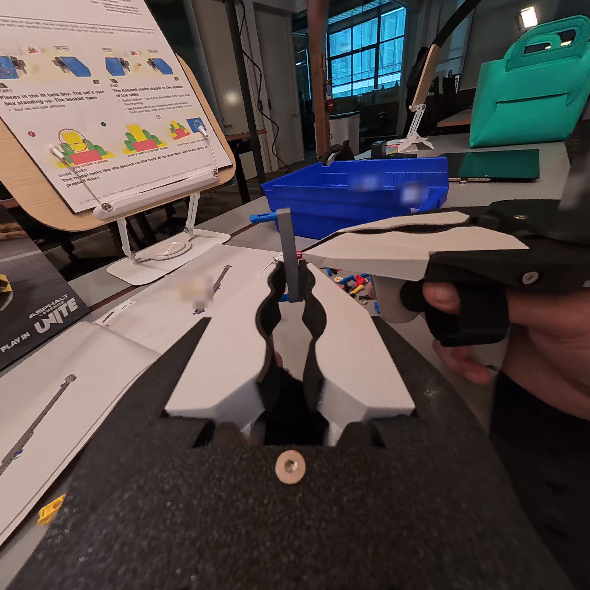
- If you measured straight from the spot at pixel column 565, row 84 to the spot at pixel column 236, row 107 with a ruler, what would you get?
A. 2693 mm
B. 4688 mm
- B.
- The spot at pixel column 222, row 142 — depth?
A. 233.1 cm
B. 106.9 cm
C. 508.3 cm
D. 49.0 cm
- D.
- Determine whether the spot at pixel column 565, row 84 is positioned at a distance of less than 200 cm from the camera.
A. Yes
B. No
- A.
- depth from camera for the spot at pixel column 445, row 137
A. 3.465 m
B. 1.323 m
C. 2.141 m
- B.
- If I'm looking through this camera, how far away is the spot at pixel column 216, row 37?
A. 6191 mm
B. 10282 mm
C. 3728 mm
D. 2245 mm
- C.
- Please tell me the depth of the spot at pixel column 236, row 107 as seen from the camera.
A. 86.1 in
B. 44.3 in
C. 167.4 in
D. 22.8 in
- C.
